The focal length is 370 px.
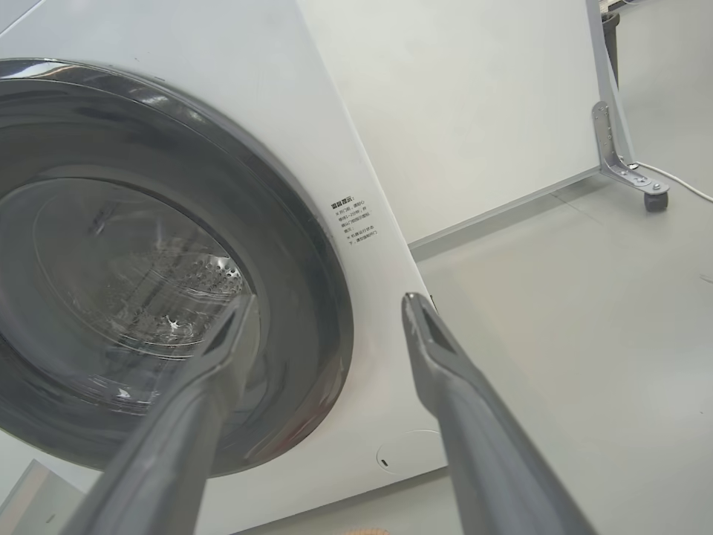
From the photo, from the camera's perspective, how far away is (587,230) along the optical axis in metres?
0.81

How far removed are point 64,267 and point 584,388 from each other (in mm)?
696

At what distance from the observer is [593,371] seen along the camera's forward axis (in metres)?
0.56

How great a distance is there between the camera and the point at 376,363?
1.352 feet

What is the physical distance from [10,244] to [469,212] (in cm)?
91.0

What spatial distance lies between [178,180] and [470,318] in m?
0.64

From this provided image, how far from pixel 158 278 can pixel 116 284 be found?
5.0 cm

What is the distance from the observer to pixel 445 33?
75.0 cm

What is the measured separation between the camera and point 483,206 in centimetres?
96.9

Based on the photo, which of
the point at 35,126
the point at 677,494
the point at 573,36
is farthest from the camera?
the point at 573,36

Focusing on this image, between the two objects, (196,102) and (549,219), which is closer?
(196,102)

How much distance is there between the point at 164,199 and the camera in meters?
0.30

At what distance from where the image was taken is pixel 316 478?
0.51 meters

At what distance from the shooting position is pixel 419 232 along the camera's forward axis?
99.0 cm

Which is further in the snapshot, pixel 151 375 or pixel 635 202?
pixel 635 202

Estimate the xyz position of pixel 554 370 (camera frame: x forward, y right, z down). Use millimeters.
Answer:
(588, 313, 163)

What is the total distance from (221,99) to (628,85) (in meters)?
1.57

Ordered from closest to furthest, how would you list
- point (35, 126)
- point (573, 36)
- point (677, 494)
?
point (35, 126), point (677, 494), point (573, 36)

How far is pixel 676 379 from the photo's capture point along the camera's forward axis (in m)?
0.49

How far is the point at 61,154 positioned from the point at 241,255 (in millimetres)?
161

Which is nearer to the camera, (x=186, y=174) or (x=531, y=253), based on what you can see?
(x=186, y=174)

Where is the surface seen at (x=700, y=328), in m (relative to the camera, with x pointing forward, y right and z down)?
(0.531, 0.497, 0.088)

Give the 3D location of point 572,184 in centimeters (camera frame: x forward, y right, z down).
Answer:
(98.3, 57.2, -22.0)
